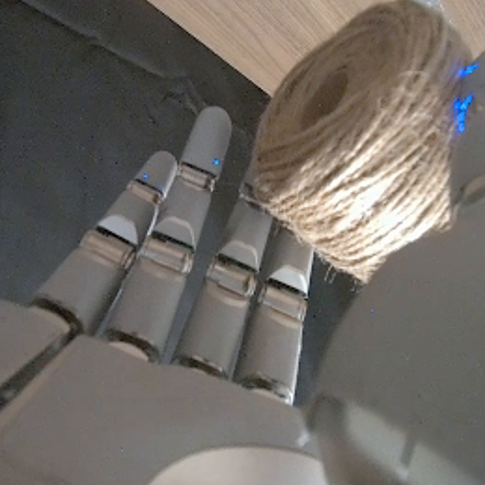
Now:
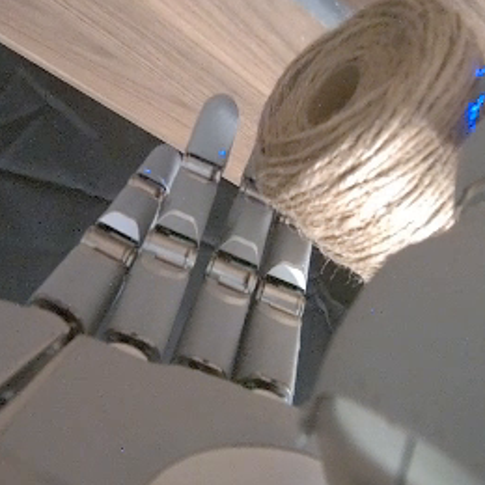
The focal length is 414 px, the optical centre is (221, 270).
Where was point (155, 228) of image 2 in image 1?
moved
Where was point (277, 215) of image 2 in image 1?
moved
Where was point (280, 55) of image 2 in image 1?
out of view
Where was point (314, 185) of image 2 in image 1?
moved
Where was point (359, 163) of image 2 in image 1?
moved
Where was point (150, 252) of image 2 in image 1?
moved
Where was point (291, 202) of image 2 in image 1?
moved
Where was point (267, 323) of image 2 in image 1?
moved
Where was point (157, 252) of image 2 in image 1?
moved
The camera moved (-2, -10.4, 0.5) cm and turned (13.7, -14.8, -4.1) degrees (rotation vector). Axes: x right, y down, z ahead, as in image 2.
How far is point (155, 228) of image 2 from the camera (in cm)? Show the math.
Match in image 1: it moved, so can't triangulate
Depth by eye ~ 12.2 cm
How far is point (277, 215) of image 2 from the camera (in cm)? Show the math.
Match in image 1: it moved, so can't triangulate
Depth by eye ~ 13.5 cm
